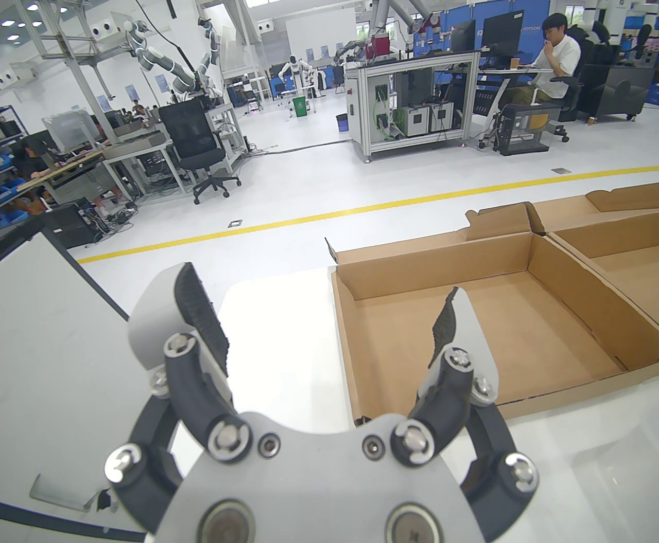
Work out how far pixel 448,193 is from the camera's viewpoint. [m]
~2.05 meters
How do pixel 441,43 and pixel 299,229 compare, which is closer to the camera?
pixel 299,229
what depth is pixel 173,132 at
[m]
~2.73 meters
For my depth test, please say which of pixel 427,129 and pixel 340,97 is the farther object.
pixel 340,97
Is pixel 323,172 less than 7 meters away from where the picture was taken? (yes/no)
yes
In three-dimensional space, how far apart are pixel 441,43 and pixel 299,229 (m)?
~2.95 meters
